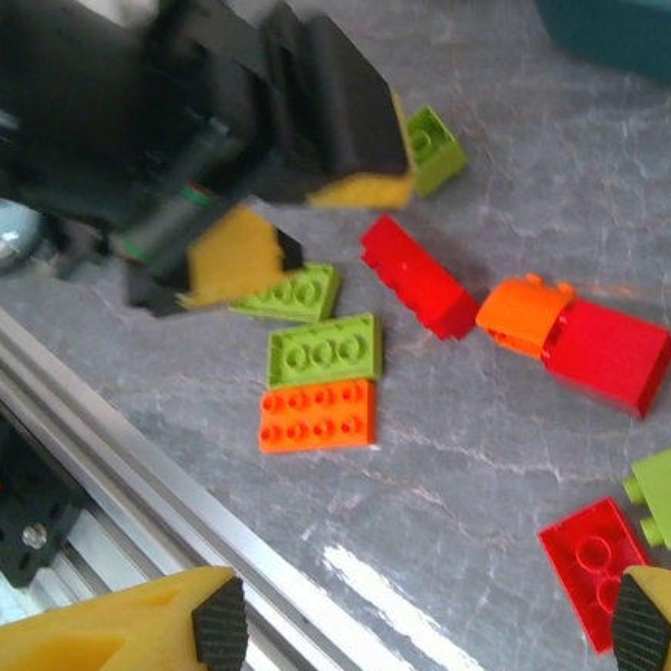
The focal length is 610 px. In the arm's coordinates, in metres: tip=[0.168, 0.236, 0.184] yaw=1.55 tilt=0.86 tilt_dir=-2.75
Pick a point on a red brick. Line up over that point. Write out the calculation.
Red brick: at (598, 572)
Where the gripper would land: (600, 575)
Offset right in the picture ≈ -0.001 m
Offset up in the picture ≈ 0.001 m
Picture right, in the arm's axes = (cos(yaw), sin(yaw)) = (cos(1.55), sin(1.55)) = (0.021, 1.000)
Picture up, in the arm's axes = (-sin(yaw), cos(yaw)) = (-1.000, 0.021)
Move = offset right × picture right + offset up × picture up = -0.001 × (0.021, 1.000) + 0.001 × (-1.000, 0.021) = (-0.001, -0.001) m
Goal = tip + move = (0.168, 0.236) + (-0.001, -0.001) = (0.167, 0.235) m
Distance to move = √((-0.001)² + (-0.001)²) = 0.001 m
Already lined up (within 0.02 m)? 0.001 < 0.02, so yes
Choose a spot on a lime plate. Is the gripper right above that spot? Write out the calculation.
Lime plate: at (324, 349)
Where the gripper would land: (600, 575)
Offset right in the picture ≈ -0.132 m
Offset up in the picture ≈ 0.110 m
Picture right, in the arm's axes = (cos(yaw), sin(yaw)) = (cos(1.55), sin(1.55)) = (0.021, 1.000)
Picture up, in the arm's axes = (-sin(yaw), cos(yaw)) = (-1.000, 0.021)
Move = offset right × picture right + offset up × picture up = -0.132 × (0.021, 1.000) + 0.110 × (-1.000, 0.021) = (-0.113, -0.130) m
Goal = tip + move = (0.168, 0.236) + (-0.113, -0.130) = (0.055, 0.106) m
Distance to move = √((-0.113)² + (-0.130)²) = 0.172 m
Lined up (within 0.02 m)? 0.172 ≥ 0.02, so no
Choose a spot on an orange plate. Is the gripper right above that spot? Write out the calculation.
Orange plate: at (320, 416)
Where the gripper would land: (600, 575)
Offset right in the picture ≈ -0.133 m
Offset up in the picture ≈ 0.074 m
Picture right, in the arm's axes = (cos(yaw), sin(yaw)) = (cos(1.55), sin(1.55)) = (0.021, 1.000)
Picture up, in the arm's axes = (-sin(yaw), cos(yaw)) = (-1.000, 0.021)
Move = offset right × picture right + offset up × picture up = -0.133 × (0.021, 1.000) + 0.074 × (-1.000, 0.021) = (-0.077, -0.131) m
Goal = tip + move = (0.168, 0.236) + (-0.077, -0.131) = (0.091, 0.105) m
Distance to move = √((-0.077)² + (-0.131)²) = 0.152 m
Lined up (within 0.02 m)? 0.152 ≥ 0.02, so no
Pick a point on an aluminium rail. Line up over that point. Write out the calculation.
Aluminium rail: at (112, 513)
Where the gripper would land: (600, 575)
Offset right in the picture ≈ -0.284 m
Offset up in the picture ≈ 0.031 m
Picture right, in the arm's axes = (cos(yaw), sin(yaw)) = (cos(1.55), sin(1.55)) = (0.021, 1.000)
Picture up, in the arm's axes = (-sin(yaw), cos(yaw)) = (-1.000, 0.021)
Move = offset right × picture right + offset up × picture up = -0.284 × (0.021, 1.000) + 0.031 × (-1.000, 0.021) = (-0.037, -0.283) m
Goal = tip + move = (0.168, 0.236) + (-0.037, -0.283) = (0.131, -0.047) m
Distance to move = √((-0.037)² + (-0.283)²) = 0.285 m
Already lined up (within 0.02 m)? 0.285 ≥ 0.02, so no
